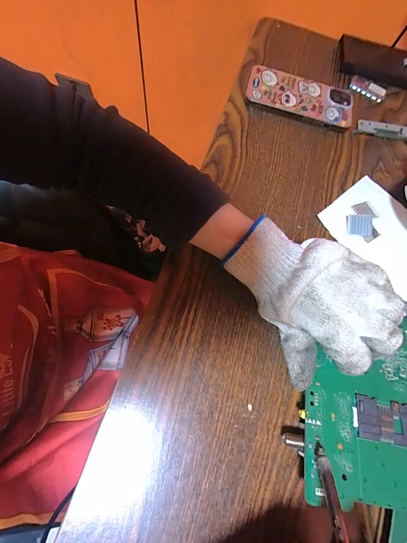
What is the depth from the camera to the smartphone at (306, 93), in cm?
30.0
